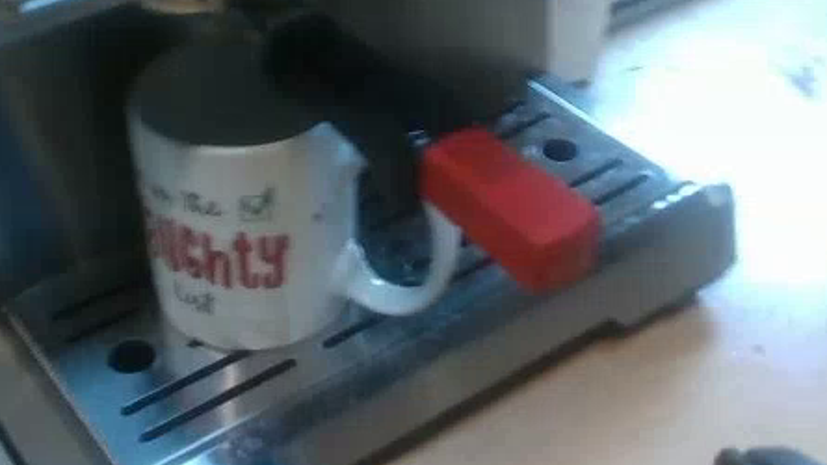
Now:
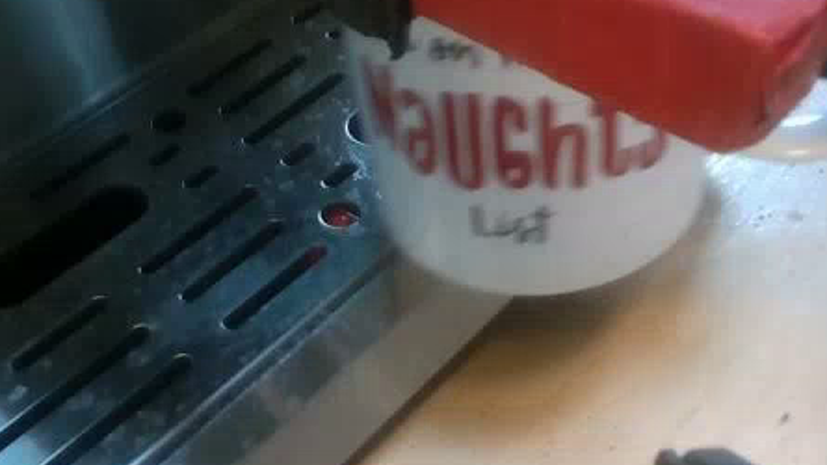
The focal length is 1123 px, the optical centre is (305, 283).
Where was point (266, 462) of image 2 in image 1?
[329, 433]
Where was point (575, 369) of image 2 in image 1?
[560, 425]
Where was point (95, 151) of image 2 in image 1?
hidden
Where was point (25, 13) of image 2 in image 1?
hidden
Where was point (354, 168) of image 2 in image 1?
[428, 260]
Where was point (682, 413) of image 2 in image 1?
out of view
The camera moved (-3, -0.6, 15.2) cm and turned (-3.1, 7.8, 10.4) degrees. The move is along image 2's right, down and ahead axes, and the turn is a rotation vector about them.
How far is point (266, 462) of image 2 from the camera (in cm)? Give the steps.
Same point in image 1: (329, 433)
Lens distortion: small
Corrected for the turn = (329, 433) rotated by (3.1, -7.8, -10.4) degrees = (198, 379)
Shift in y = 379 − 462 = -83 px
Pixels from centre = 379 − 283 = 96 px
Depth = (focal length × move down − pixels from centre × move ahead) ÷ shift = (1123 × (-0.6) − 96 × 15.2) ÷ (-83) = (-673.8 − 1459.2) ÷ (-83) = -2133 ÷ (-83) = 25.7 cm
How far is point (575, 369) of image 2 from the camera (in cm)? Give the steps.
Same point in image 1: (560, 425)
Lens distortion: small
Corrected for the turn = (560, 425) rotated by (3.1, -7.8, -10.4) degrees = (418, 328)
Shift in x = 418 − 575 = -157 px
Pixels from centre = 418 − 305 = 113 px
Depth = (focal length × move right − pixels from centre × move ahead) ÷ shift = (1123 × (-3) − 113 × 15.2) ÷ (-157) = (-3369 − 1717.6) ÷ (-157) = -5086.6 ÷ (-157) = 32.4 cm
